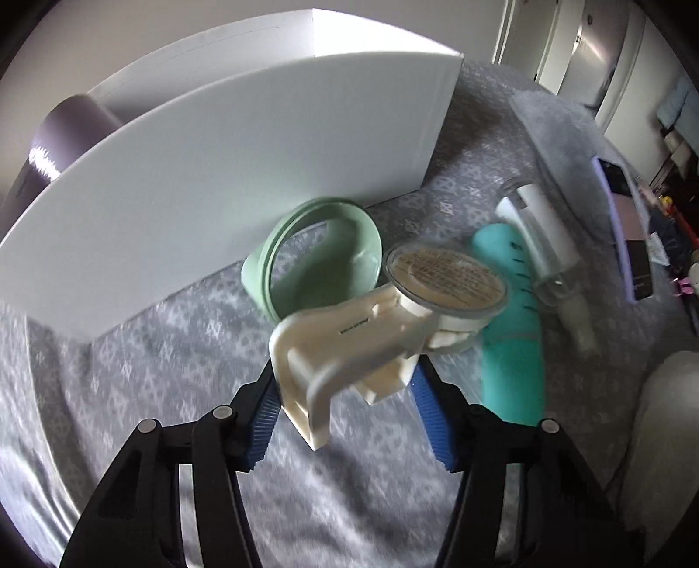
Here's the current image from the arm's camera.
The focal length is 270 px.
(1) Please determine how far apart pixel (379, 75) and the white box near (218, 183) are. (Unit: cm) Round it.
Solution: approx. 8 centimetres
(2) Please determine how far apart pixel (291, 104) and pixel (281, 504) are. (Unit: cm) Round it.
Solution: approx. 18 centimetres
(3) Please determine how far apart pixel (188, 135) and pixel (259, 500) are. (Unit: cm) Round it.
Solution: approx. 17 centimetres
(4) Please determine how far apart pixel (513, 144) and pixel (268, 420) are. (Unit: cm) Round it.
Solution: approx. 33 centimetres
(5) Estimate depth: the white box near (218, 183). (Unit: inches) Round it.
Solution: approx. 4 inches
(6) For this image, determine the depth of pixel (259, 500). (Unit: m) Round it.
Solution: approx. 0.10 metres
